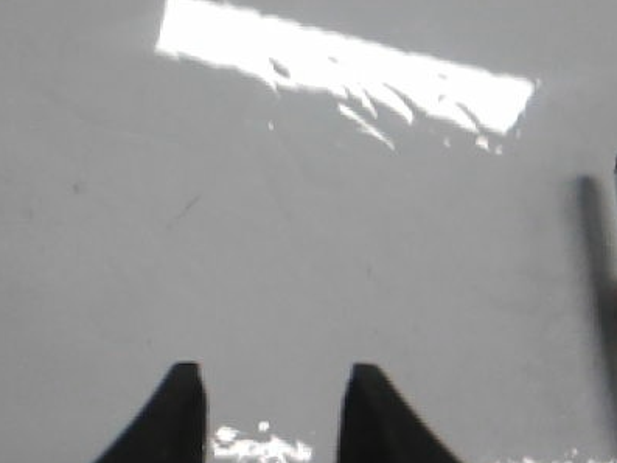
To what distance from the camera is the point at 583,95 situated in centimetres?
32.6

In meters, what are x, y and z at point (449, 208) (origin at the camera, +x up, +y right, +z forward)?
(0.009, 0.054, 0.298)

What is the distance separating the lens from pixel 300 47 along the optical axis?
0.283m

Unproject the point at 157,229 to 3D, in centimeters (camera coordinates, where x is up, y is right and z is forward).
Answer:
(0.1, -5.1, 25.7)

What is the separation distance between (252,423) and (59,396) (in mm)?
64

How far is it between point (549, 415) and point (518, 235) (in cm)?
7.0

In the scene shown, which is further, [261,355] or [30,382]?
[261,355]

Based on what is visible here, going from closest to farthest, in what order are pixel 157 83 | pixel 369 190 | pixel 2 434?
1. pixel 2 434
2. pixel 157 83
3. pixel 369 190

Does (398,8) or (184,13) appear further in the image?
(398,8)

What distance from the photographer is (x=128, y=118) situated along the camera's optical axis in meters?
0.257

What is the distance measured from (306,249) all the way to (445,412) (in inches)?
3.13

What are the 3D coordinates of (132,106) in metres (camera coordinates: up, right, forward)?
(0.043, -0.060, 0.258)

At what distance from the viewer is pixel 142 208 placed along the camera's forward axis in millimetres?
256

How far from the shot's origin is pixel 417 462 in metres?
0.087

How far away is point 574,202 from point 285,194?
125mm

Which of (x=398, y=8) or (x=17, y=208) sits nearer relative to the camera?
(x=17, y=208)

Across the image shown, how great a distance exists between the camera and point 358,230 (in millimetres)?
283

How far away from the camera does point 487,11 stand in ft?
1.029

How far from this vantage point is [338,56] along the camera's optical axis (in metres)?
0.288

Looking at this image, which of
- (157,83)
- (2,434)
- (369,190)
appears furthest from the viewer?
(369,190)

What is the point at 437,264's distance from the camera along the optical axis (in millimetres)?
293

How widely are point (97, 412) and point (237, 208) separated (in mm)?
81
